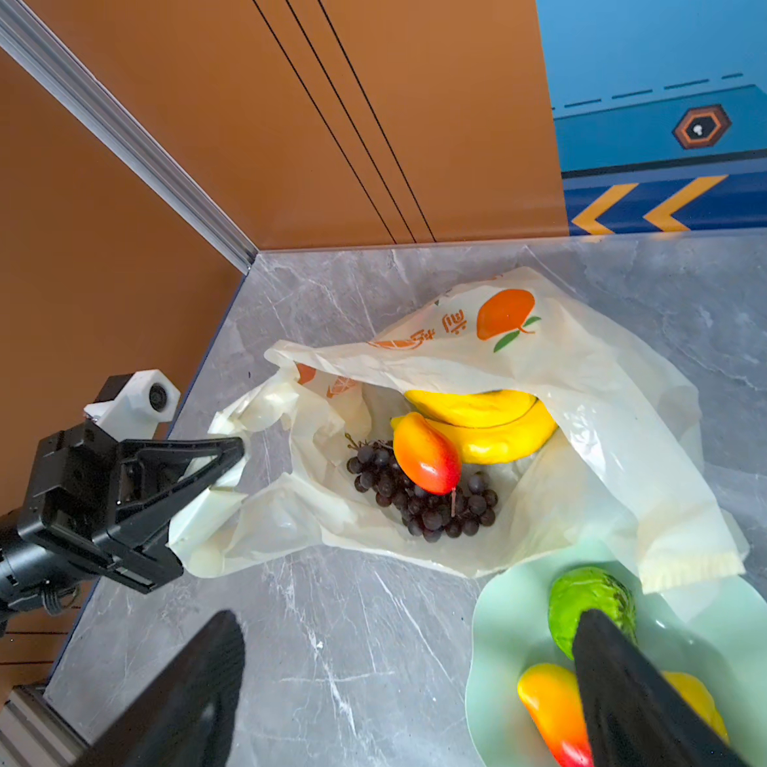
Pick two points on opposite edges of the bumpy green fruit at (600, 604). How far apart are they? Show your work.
Physical size ≈ 6.5 cm
Endpoints: (548, 621), (630, 595)
Size in pixels = √((630 - 548)² + (621 - 595)²) = 86 px
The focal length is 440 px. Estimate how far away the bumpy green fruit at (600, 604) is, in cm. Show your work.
Depth = focal length × physical size / size in pixels = 440 × 6.5 / 86 = 33.3 cm
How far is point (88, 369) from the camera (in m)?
0.67
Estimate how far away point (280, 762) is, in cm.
44.0
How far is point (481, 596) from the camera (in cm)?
37.2
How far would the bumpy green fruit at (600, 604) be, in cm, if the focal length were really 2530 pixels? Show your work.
Depth = focal length × physical size / size in pixels = 2530 × 6.5 / 86 = 191.2 cm
